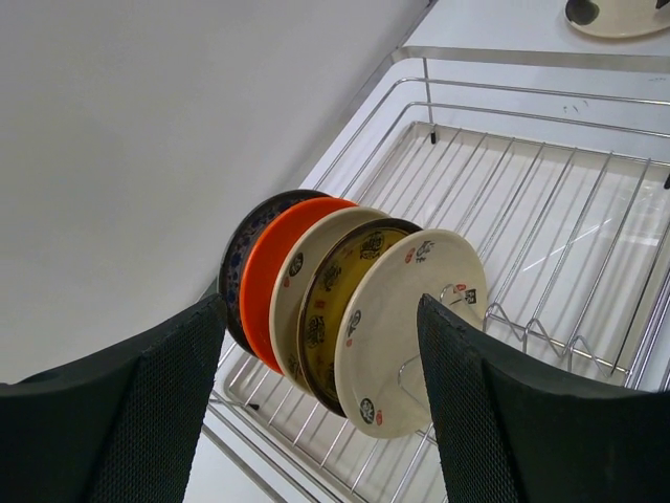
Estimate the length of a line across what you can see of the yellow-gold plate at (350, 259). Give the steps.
Real span ~ 12.6 cm
Edge pixels: (310, 389), (379, 219)
Apparent span = sqrt((379 - 310)**2 + (389 - 219)**2) = 183 px
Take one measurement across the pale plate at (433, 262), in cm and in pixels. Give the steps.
Real span ~ 14.7 cm
Edge pixels: (354, 425), (458, 234)
Apparent span = sqrt((458 - 354)**2 + (425 - 234)**2) = 217 px
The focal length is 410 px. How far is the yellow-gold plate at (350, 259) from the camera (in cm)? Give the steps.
Distance from the camera = focal length * real span / apparent span = 410 * 12.6 / 183 = 28.2 cm
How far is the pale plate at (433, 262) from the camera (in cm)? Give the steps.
Distance from the camera = focal length * real span / apparent span = 410 * 14.7 / 217 = 27.8 cm
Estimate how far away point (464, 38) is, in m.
0.629
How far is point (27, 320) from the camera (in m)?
0.368
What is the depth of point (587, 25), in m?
0.540
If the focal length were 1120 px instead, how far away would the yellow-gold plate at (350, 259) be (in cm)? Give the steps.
Distance from the camera = focal length * real span / apparent span = 1120 * 12.6 / 183 = 77.1 cm
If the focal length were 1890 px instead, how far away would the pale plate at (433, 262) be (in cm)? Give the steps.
Distance from the camera = focal length * real span / apparent span = 1890 * 14.7 / 217 = 128.0 cm
